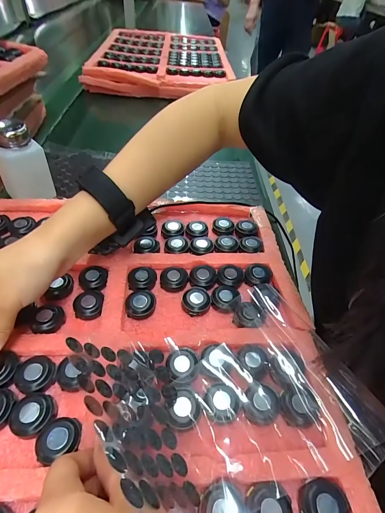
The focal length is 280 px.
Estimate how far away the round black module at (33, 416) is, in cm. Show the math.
Edge pixels: (13, 433), (51, 396)
Actual span ~ 4.0 cm
Span in pixels = sqrt((51 - 13)**2 + (433 - 396)**2) = 53 px
Depth = focal length * actual span / span in pixels = 280 * 4.0 / 53 = 21.1 cm
